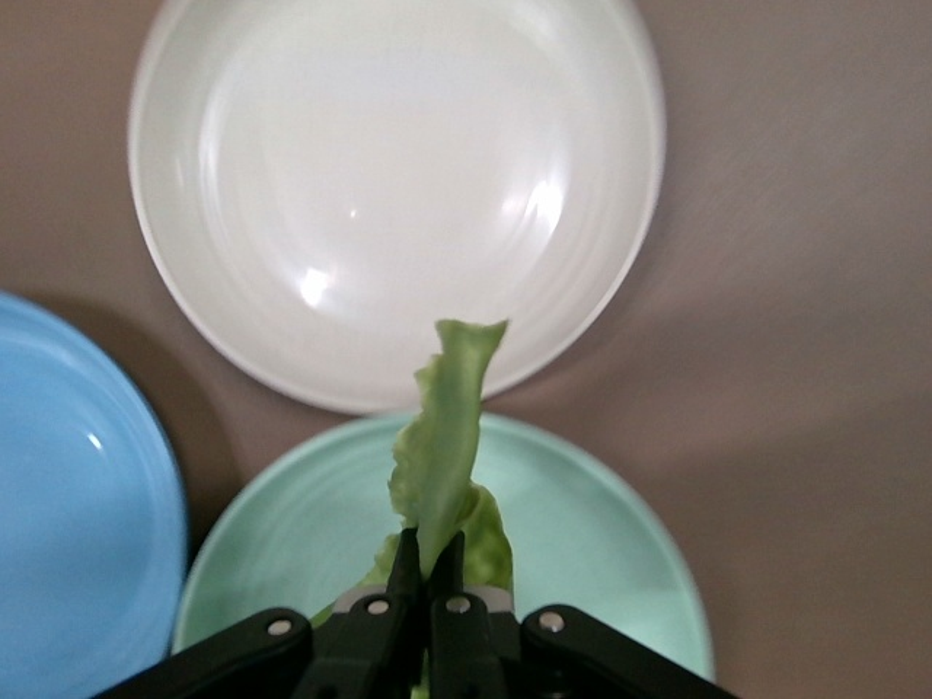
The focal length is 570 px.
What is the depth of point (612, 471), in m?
0.227
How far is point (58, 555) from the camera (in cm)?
23.2
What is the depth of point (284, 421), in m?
0.234
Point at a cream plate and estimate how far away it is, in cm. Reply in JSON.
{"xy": [360, 171], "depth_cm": 22.7}
